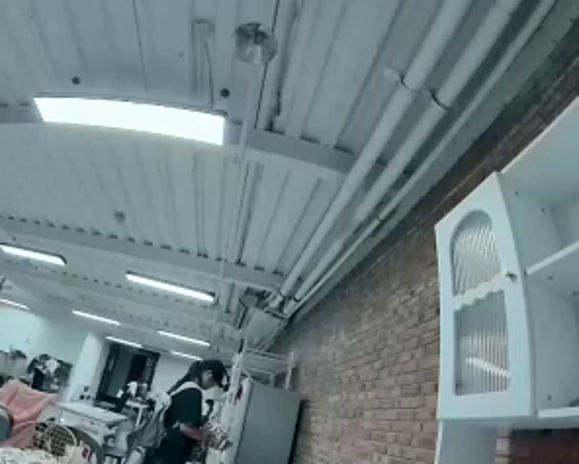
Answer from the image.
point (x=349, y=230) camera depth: 2.14 m
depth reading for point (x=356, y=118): 1.88 m
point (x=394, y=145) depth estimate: 1.83 m
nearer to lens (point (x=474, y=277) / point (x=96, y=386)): point (x=474, y=277)
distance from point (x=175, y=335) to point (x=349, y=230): 3.11 m
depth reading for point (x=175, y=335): 3.90 m
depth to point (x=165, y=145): 2.17 m
